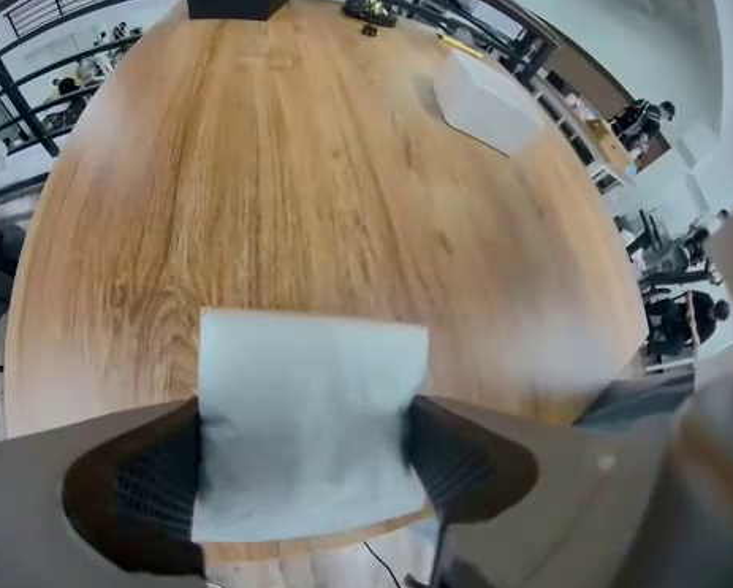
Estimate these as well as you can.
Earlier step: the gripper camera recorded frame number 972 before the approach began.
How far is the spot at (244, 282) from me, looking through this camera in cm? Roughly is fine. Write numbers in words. Thirteen centimetres
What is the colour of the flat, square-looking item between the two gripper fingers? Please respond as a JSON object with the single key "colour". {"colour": "white"}
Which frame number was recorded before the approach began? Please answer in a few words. Frame number 972
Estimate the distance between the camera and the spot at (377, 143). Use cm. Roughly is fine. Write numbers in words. Twenty-one centimetres
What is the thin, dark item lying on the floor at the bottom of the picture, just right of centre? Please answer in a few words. A black cable
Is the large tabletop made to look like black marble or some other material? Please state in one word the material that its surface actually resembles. Wood
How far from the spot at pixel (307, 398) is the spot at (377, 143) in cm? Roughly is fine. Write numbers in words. Twenty-three centimetres
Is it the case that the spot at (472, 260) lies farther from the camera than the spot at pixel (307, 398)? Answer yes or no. Yes
